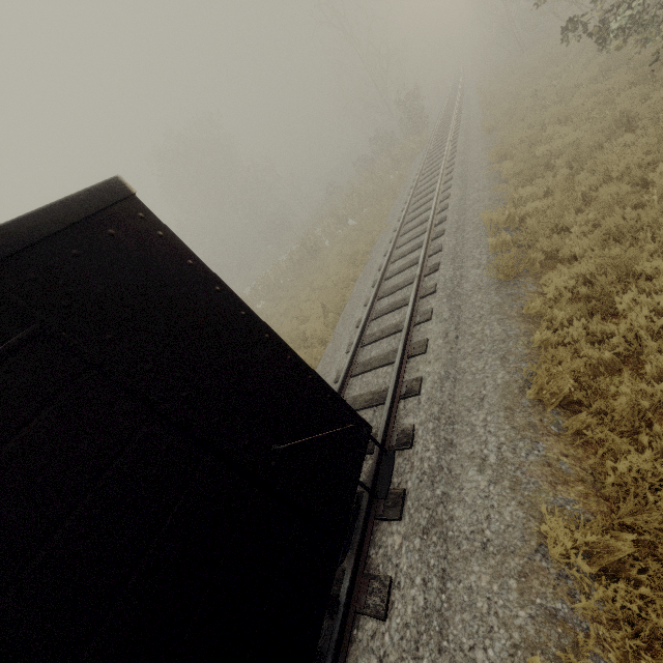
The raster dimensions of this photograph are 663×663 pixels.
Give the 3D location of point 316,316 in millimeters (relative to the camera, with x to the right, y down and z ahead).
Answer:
(-590, -590, 13031)

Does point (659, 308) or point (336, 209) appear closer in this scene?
point (659, 308)

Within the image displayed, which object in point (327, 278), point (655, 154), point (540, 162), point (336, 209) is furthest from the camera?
point (336, 209)

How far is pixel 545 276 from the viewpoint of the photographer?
6.25 metres

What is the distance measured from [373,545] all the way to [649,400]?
3.74 m

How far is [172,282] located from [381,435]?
12.7 ft

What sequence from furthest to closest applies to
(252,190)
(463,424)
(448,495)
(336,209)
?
(252,190)
(336,209)
(463,424)
(448,495)

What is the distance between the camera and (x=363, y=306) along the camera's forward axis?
10305 mm

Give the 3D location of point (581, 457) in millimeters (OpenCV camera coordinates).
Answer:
(2966, 1492, 3930)

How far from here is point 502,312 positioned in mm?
6137

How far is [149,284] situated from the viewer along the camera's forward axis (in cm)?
271

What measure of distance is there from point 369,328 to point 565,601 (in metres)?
6.49

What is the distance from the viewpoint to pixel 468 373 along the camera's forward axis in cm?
554

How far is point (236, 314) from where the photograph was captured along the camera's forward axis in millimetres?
3236

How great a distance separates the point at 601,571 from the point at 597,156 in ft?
27.0

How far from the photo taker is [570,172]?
341 inches

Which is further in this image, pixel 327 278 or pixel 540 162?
pixel 327 278

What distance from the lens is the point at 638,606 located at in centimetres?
271

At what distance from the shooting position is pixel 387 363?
700cm

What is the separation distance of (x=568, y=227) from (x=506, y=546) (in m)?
6.60

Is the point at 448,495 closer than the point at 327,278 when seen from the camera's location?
Yes

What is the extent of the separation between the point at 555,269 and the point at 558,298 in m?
1.23
